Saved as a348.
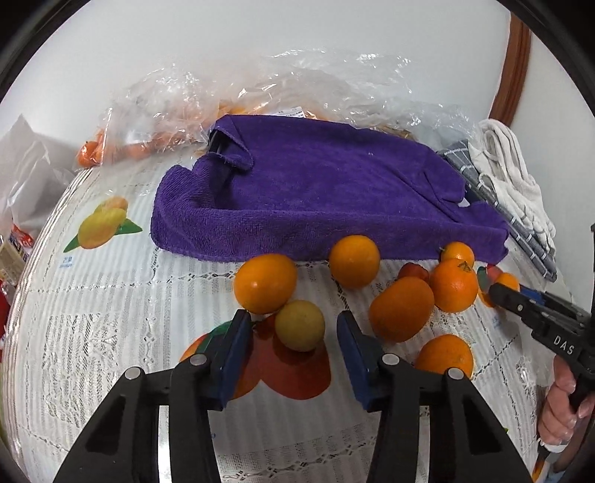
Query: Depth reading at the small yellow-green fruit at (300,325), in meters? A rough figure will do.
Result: 0.11 m
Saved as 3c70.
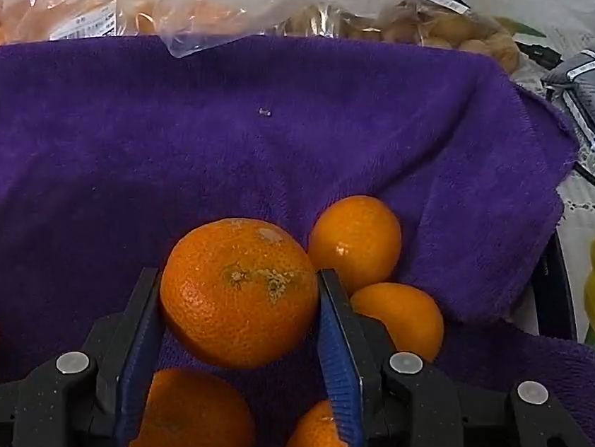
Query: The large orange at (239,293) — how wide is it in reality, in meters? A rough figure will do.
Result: 0.04 m
